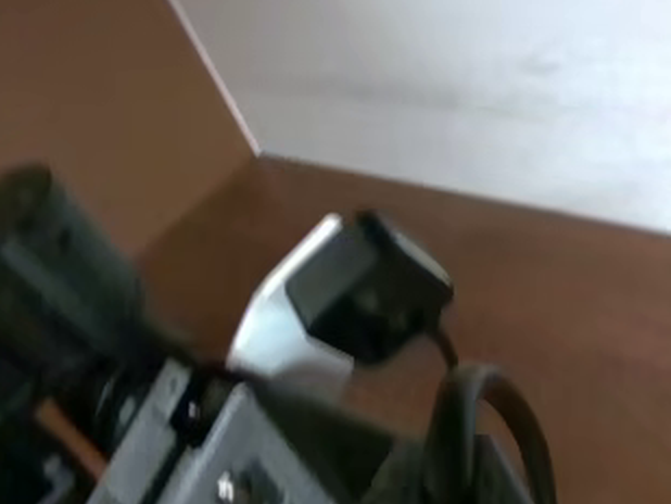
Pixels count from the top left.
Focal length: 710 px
farther target (the surface at 20,18, the surface at 233,118):
the surface at 233,118
the surface at 580,246 or the surface at 114,66 farther away:
the surface at 114,66
depth to the surface at 268,74:
91cm
distance from camera to the surface at 213,281:
85cm
depth of the surface at 274,192:
96cm
the surface at 268,74 to the surface at 20,18 straight line:
27cm
